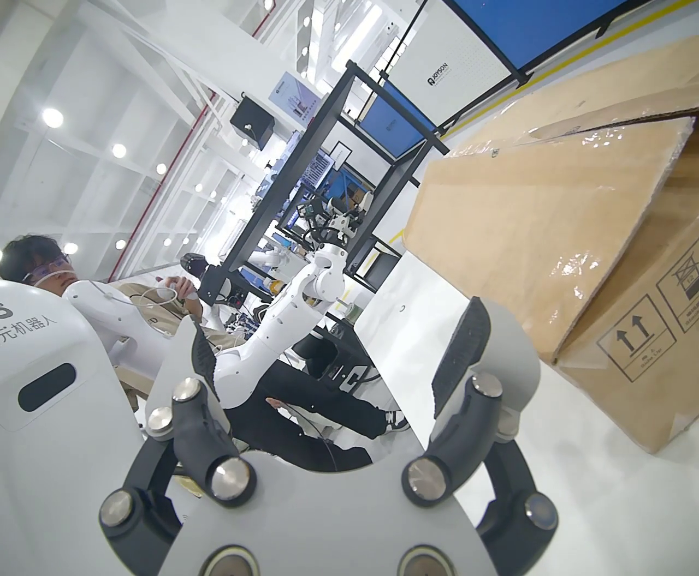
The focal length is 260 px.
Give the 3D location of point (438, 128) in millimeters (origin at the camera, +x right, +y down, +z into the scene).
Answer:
(1348, -2310, 3508)

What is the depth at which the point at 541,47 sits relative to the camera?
75.42 inches

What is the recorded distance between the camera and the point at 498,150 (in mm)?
214

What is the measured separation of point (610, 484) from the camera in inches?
7.53

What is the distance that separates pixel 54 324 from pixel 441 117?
4.19 m

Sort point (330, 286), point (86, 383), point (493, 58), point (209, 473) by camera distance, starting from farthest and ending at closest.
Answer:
point (493, 58) > point (330, 286) > point (86, 383) > point (209, 473)

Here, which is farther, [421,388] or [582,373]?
[421,388]

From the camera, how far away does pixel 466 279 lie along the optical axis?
21.5cm

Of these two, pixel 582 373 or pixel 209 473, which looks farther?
pixel 582 373

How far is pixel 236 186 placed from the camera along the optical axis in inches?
211.69

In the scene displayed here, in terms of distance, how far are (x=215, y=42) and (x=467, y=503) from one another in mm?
4716

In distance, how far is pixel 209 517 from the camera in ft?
0.17

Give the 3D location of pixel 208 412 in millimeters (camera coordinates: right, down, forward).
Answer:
(-38, 34, 76)

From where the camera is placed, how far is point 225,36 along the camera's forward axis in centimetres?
302.2

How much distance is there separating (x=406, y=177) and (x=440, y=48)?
2765 millimetres

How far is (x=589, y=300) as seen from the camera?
11.8 centimetres

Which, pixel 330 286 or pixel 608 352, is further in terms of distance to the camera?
pixel 330 286

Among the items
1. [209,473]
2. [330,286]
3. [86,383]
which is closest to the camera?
[209,473]

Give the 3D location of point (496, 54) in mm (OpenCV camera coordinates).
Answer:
(1418, -2214, 2181)

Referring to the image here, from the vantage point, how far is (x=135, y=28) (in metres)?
2.83

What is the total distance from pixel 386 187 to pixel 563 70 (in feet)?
6.81

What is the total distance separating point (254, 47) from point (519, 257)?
449.2 centimetres

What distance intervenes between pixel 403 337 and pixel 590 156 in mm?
443
